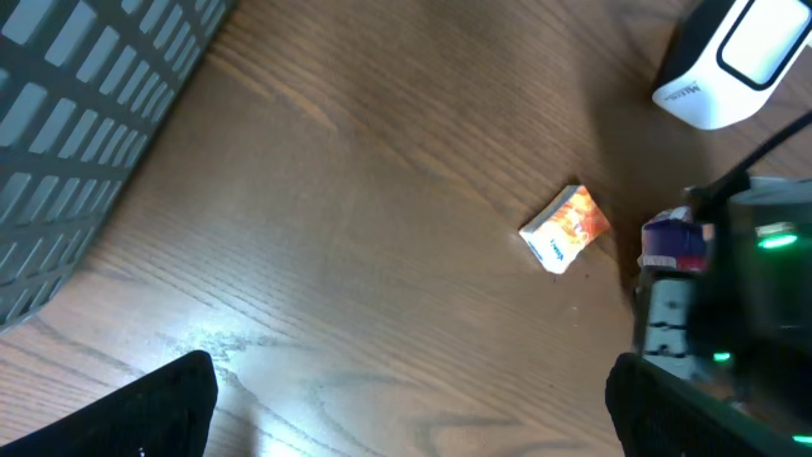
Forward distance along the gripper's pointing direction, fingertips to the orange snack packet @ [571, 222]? 0.277 m
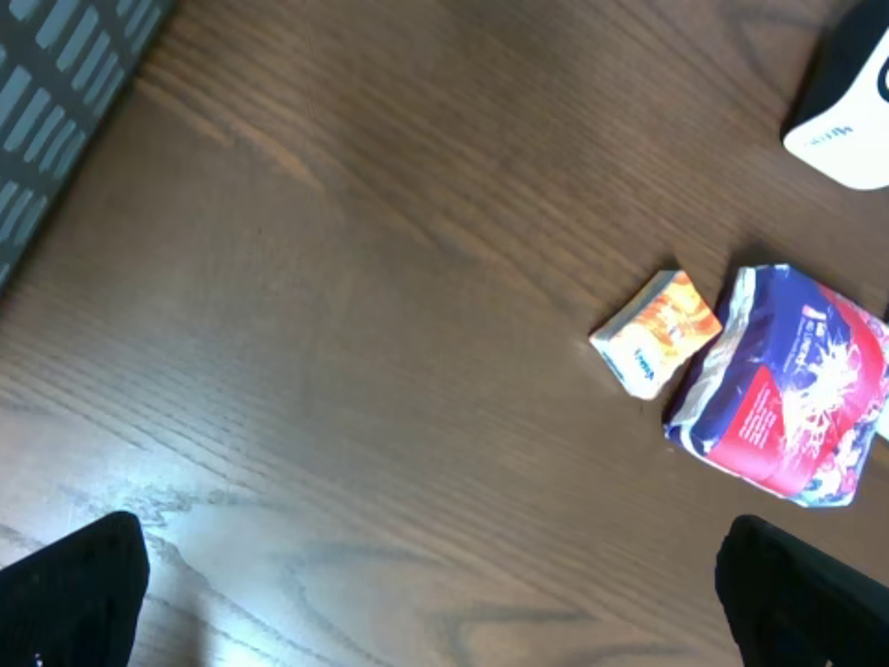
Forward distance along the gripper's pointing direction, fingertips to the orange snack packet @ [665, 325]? 0.277 m
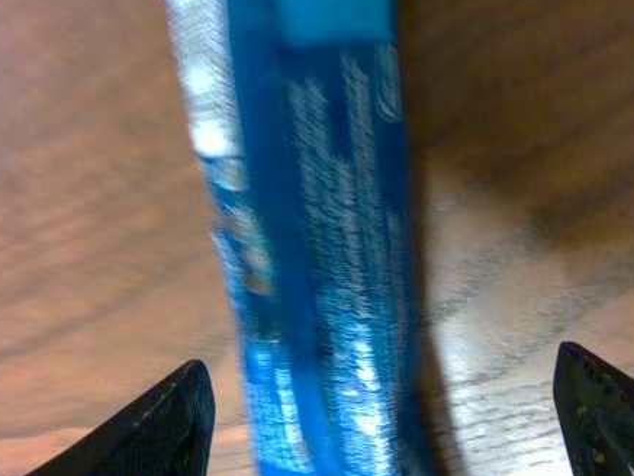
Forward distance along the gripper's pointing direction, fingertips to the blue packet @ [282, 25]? 0.022 m
